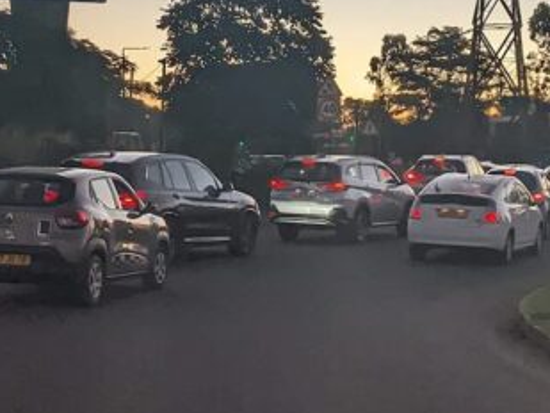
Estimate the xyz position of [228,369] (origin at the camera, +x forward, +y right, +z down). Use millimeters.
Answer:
(11463, -369, 1303)

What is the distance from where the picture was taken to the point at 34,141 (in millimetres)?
43773

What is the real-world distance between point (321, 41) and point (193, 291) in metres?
59.5

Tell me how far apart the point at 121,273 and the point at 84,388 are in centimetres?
697

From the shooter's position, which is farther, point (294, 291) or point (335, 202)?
point (335, 202)

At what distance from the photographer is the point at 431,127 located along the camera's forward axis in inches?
3077

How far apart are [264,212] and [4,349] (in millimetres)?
30765

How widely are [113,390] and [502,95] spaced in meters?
70.2

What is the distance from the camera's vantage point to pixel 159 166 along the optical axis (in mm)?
22202

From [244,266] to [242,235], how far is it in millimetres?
1482

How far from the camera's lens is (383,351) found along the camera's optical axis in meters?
12.8

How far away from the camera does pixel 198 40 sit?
75536 mm

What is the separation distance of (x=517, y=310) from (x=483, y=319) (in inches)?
39.9

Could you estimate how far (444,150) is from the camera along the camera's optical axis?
2781 inches

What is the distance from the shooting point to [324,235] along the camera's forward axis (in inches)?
1305

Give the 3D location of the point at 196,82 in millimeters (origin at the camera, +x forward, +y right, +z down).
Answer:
(75279, -4103, -6488)

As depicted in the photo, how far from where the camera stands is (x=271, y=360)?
12052 millimetres

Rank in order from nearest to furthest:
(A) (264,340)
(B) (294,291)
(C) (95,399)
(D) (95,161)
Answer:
1. (C) (95,399)
2. (A) (264,340)
3. (B) (294,291)
4. (D) (95,161)

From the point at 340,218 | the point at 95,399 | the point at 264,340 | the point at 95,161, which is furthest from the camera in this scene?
the point at 340,218

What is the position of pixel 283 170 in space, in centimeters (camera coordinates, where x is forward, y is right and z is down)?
(3019, 19, -77)

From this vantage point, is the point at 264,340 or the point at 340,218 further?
the point at 340,218

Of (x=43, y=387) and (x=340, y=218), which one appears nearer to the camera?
(x=43, y=387)

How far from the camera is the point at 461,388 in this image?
35.0ft
